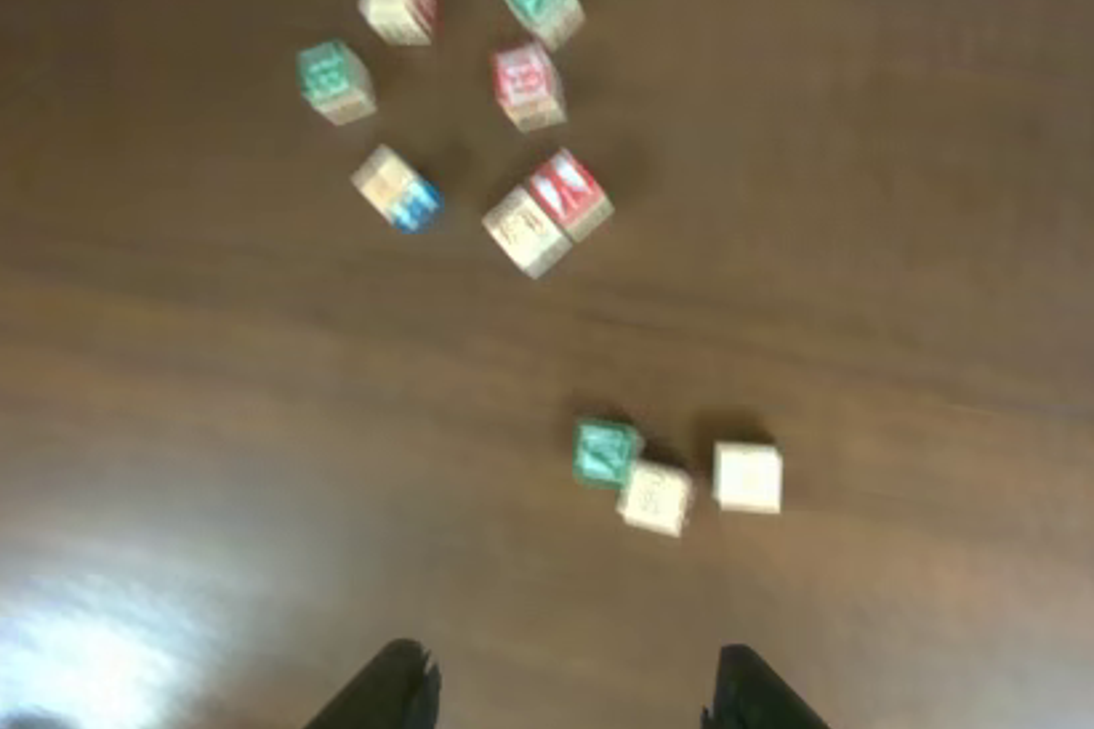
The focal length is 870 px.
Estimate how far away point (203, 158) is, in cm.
57.3
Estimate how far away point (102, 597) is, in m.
0.56
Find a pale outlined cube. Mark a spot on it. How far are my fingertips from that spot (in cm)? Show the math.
Where the fingertips would meet: pixel (562, 686), depth ≈ 9.5 cm
Pale outlined cube: pixel (523, 227), depth ≈ 47.8 cm
Forward = object depth − fingertip depth = 47.8 − 9.5 = 38.3 cm
Right of the fingertips ≈ -2.3 cm
Down from the fingertips ≈ -11.3 cm
Straight-line distance = √(forward² + right² + down²) = √(38.3² + (-2.3)² + (-11.3)²) = 40.0 cm
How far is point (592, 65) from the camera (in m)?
0.51
